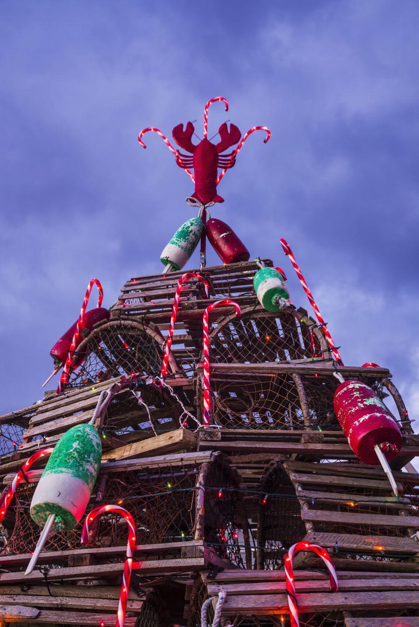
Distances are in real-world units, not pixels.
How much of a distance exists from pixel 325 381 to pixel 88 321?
12.1 ft

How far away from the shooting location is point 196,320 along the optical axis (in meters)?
8.26

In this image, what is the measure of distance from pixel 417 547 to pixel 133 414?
3.74m

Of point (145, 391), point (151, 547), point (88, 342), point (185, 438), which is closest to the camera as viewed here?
point (151, 547)

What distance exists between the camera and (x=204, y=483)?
4.54 m

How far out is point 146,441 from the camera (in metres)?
5.27

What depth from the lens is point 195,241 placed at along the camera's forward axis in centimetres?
943

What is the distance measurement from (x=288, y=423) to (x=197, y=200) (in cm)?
619

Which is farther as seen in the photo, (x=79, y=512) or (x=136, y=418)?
(x=136, y=418)

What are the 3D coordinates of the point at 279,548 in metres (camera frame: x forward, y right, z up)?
(6.23, 0.82, -2.77)

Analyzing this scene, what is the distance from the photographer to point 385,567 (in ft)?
14.4

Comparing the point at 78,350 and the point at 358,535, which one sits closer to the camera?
the point at 358,535

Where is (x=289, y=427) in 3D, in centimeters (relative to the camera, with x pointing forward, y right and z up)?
(554, 84, -120)

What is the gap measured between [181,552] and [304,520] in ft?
3.65

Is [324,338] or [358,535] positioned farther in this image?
[324,338]

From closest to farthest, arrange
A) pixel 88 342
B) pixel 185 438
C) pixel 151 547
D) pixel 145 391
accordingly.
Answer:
pixel 151 547
pixel 185 438
pixel 145 391
pixel 88 342

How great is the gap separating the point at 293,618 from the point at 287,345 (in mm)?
4101

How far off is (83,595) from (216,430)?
5.91 ft

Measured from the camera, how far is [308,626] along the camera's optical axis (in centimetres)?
434

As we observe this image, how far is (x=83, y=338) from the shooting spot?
777 cm

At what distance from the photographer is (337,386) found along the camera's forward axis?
237 inches

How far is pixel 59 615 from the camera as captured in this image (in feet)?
13.8

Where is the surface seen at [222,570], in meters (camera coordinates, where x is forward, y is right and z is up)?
(4.19, 0.11, -2.03)
